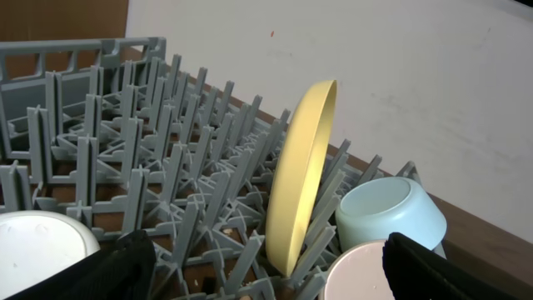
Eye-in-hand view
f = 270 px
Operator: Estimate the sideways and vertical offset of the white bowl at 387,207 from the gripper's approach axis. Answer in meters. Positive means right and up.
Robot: (0.121, -0.100)
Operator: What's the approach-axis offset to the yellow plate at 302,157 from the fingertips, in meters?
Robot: 0.086
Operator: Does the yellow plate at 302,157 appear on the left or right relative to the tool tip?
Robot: right
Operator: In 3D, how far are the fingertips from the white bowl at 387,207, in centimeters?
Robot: 21.7
